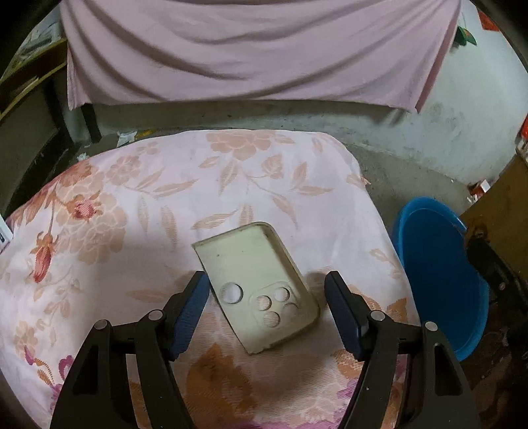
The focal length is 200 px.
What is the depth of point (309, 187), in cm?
15.3
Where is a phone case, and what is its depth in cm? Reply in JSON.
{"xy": [255, 284], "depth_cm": 11.5}
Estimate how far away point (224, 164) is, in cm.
15.3
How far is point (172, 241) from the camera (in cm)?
12.3
